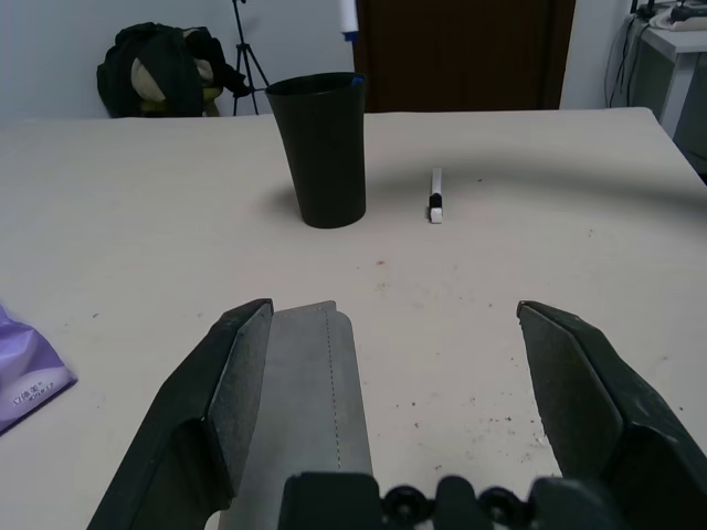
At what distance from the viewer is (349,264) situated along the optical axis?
0.327m

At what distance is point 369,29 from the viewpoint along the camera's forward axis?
6.264 feet

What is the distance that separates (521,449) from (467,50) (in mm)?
2002

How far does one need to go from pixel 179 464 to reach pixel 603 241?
1.071ft

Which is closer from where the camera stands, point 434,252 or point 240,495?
point 240,495

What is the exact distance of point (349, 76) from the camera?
358 mm

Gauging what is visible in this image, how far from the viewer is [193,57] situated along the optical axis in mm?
1470

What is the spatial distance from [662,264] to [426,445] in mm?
210

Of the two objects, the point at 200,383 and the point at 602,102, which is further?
the point at 602,102

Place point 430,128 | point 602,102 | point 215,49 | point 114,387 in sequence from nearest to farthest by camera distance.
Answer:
point 114,387 < point 430,128 < point 215,49 < point 602,102

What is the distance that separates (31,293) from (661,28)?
1.652 m

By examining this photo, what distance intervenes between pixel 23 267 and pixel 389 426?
36.6cm

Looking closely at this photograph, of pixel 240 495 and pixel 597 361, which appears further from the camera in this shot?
pixel 240 495

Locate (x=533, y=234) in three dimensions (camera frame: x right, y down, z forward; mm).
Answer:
(138, -25, 332)

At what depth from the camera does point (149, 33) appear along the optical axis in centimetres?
147.7

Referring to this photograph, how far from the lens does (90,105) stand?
59.69 inches

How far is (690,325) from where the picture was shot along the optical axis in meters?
0.236

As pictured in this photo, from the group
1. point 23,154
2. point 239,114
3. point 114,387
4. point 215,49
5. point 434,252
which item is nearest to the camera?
point 114,387

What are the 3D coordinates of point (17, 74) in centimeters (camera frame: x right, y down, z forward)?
(-103.1, -58.5, 128.9)

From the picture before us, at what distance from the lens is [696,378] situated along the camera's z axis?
207 mm

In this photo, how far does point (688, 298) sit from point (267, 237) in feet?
0.997

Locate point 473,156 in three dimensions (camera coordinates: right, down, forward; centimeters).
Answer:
(13.2, -12.4, 47.9)

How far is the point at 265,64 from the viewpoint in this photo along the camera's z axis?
217.2 cm
